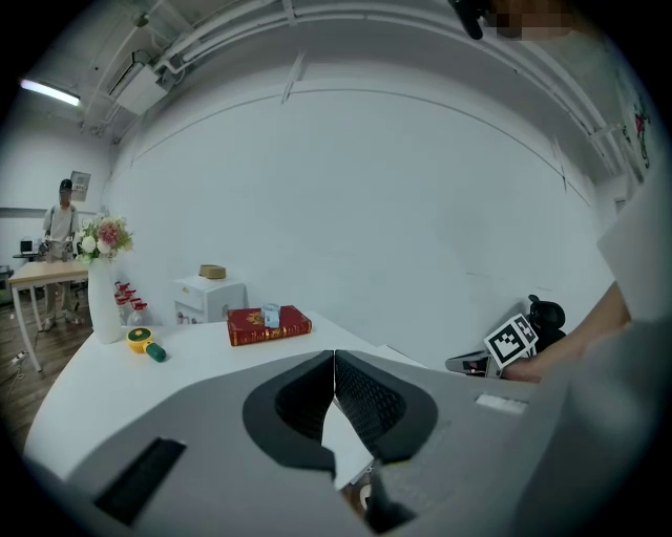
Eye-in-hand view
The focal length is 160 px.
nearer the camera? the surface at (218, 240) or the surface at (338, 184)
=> I'd say the surface at (338, 184).
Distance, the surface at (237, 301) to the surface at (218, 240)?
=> Straight line: 17 inches.
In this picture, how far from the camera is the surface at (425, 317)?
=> Depth: 30 inches.
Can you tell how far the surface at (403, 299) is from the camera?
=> 31 inches.
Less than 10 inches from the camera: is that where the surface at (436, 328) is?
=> nope
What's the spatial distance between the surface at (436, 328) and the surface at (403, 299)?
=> Best guess: 11 inches.
